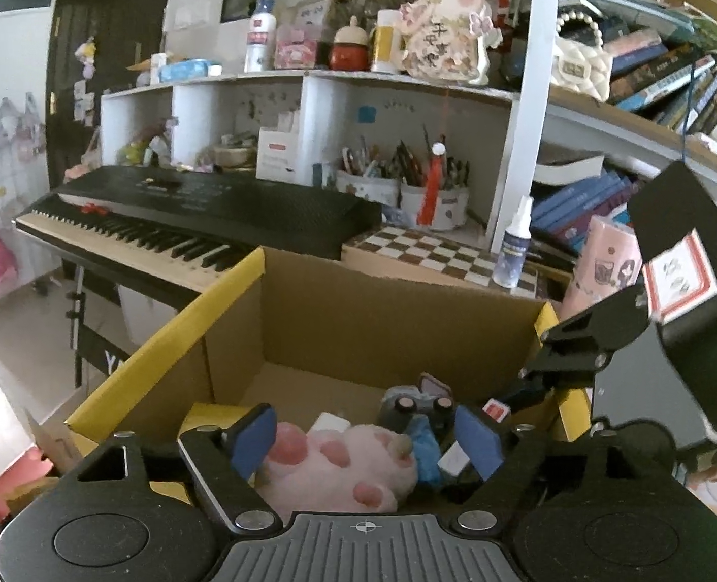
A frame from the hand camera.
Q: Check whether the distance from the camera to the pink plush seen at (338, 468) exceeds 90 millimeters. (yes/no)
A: yes
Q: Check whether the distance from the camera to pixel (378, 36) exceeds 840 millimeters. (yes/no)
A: no
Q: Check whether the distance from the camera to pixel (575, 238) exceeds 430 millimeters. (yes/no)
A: yes
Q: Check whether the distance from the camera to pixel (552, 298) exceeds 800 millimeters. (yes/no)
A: no
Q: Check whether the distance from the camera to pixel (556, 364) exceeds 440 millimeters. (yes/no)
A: no
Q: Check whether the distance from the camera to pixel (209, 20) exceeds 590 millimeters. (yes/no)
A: yes
